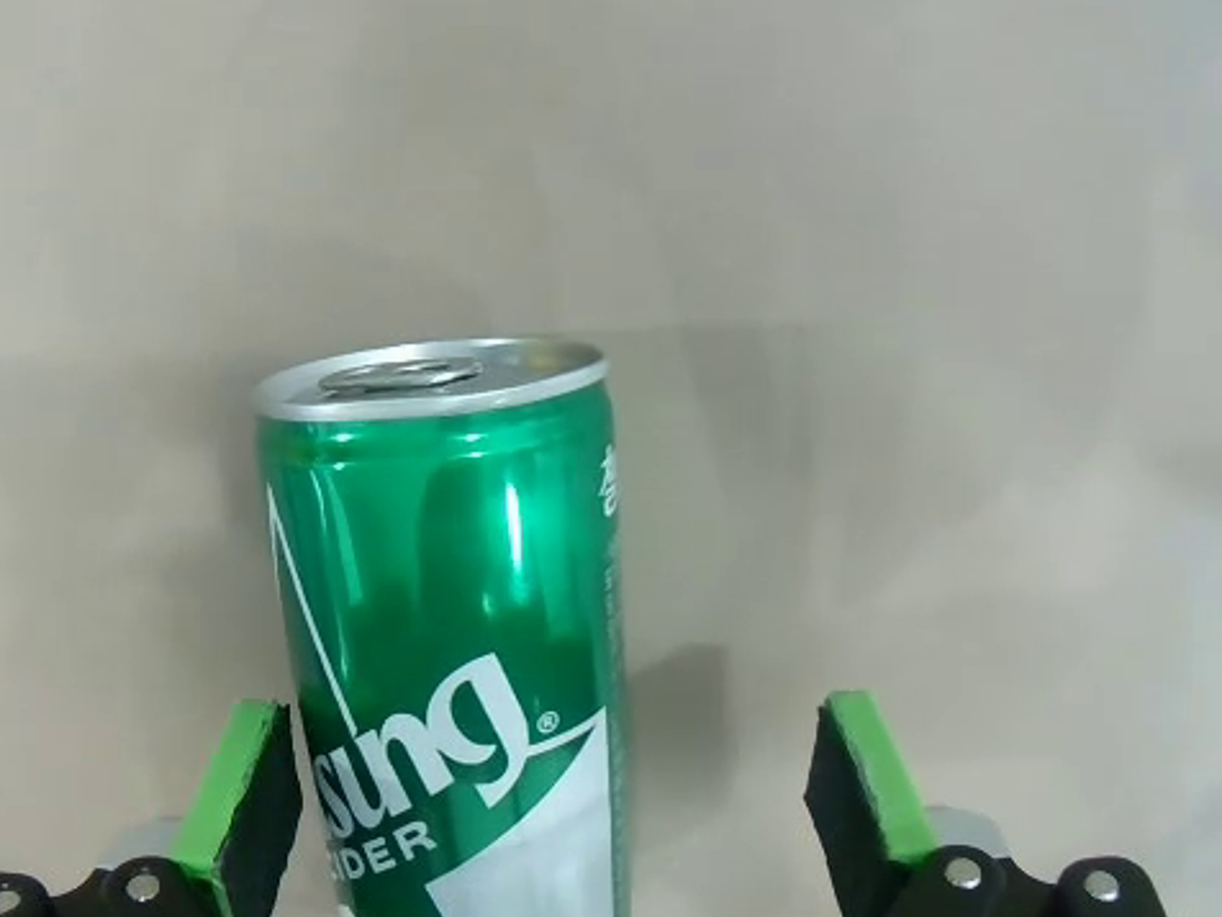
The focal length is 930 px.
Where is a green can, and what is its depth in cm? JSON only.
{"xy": [450, 671], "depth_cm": 11.7}
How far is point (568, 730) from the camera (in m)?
0.125
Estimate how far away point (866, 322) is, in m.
0.151
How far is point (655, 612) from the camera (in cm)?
16.6
